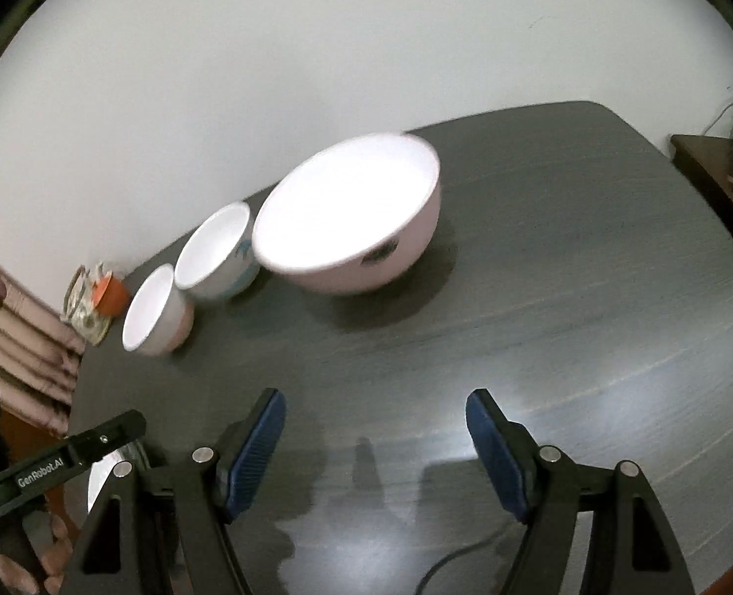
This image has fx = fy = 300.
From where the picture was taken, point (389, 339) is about 22.5 cm away.
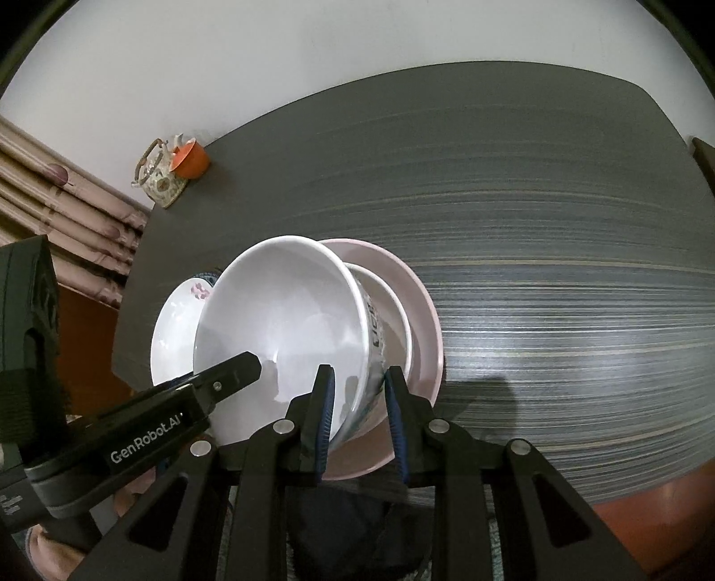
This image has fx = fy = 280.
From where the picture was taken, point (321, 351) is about 17.1 cm away.
